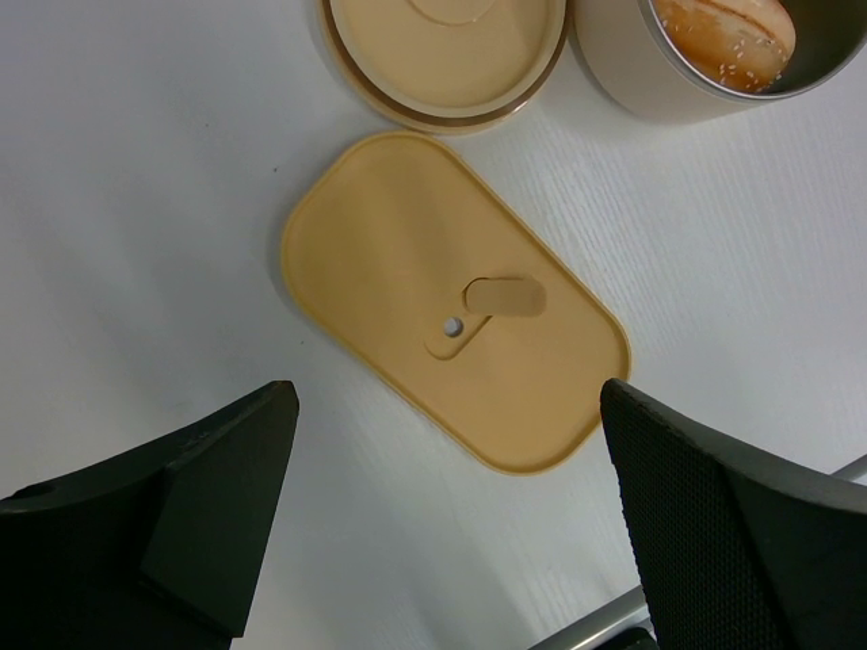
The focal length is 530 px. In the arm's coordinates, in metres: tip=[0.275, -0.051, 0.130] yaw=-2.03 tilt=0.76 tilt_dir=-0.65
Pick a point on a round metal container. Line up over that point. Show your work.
Round metal container: at (630, 54)
Spot straight below the gripper: (407, 335)
Gap right in the picture ≈ 0.093 m
Gap up in the picture ≈ 0.122 m
Picture right, in the arm's axes = (cos(yaw), sin(yaw)) = (cos(-2.03), sin(-2.03)) = (-0.443, -0.896)
Picture up, in the arm's axes = (-sin(yaw), cos(yaw)) = (0.896, -0.443)
Move = gap right * picture right + gap up * picture up = 0.093 * (-0.443, -0.896) + 0.122 * (0.896, -0.443) = (0.068, -0.137) m
Goal = tip + move = (0.275, -0.051) + (0.068, -0.137) = (0.343, -0.188) m
Length of the move = sqrt(0.068^2 + (-0.137)^2) = 0.153 m
Lined up already (within 0.02 m)? 0.153 >= 0.02, so no
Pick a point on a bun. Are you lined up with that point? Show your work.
Bun: at (738, 41)
Spot straight below the gripper: (407, 335)
Gap right in the picture ≈ 0.130 m
Gap up in the picture ≈ 0.123 m
Picture right, in the arm's axes = (cos(yaw), sin(yaw)) = (cos(-2.03), sin(-2.03)) = (-0.443, -0.896)
Picture up, in the arm's axes = (-sin(yaw), cos(yaw)) = (0.896, -0.443)
Move = gap right * picture right + gap up * picture up = 0.130 * (-0.443, -0.896) + 0.123 * (0.896, -0.443) = (0.053, -0.171) m
Goal = tip + move = (0.275, -0.051) + (0.053, -0.171) = (0.328, -0.222) m
Length of the move = sqrt(0.053^2 + (-0.171)^2) = 0.179 m
Lined up (within 0.02 m)? 0.179 >= 0.02, so no
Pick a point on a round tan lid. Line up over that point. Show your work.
Round tan lid: at (447, 67)
Spot straight below the gripper: (407, 335)
Gap right in the picture ≈ 0.020 m
Gap up in the picture ≈ 0.124 m
Picture right, in the arm's axes = (cos(yaw), sin(yaw)) = (cos(-2.03), sin(-2.03)) = (-0.443, -0.896)
Picture up, in the arm's axes = (-sin(yaw), cos(yaw)) = (0.896, -0.443)
Move = gap right * picture right + gap up * picture up = 0.020 * (-0.443, -0.896) + 0.124 * (0.896, -0.443) = (0.102, -0.073) m
Goal = tip + move = (0.275, -0.051) + (0.102, -0.073) = (0.377, -0.124) m
Length of the move = sqrt(0.102^2 + (-0.073)^2) = 0.125 m
Lined up already (within 0.02 m)? 0.125 >= 0.02, so no
